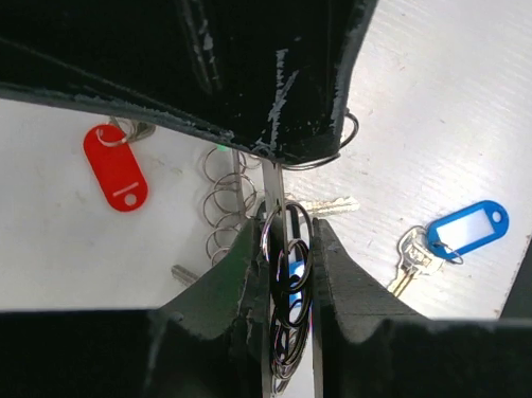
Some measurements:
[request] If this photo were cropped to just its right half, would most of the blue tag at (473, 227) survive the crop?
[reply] Yes
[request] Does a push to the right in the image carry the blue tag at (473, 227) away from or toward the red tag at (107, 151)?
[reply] Away from
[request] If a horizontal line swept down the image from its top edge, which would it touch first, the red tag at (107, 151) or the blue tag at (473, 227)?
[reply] The red tag
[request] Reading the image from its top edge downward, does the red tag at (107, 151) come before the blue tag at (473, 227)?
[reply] Yes
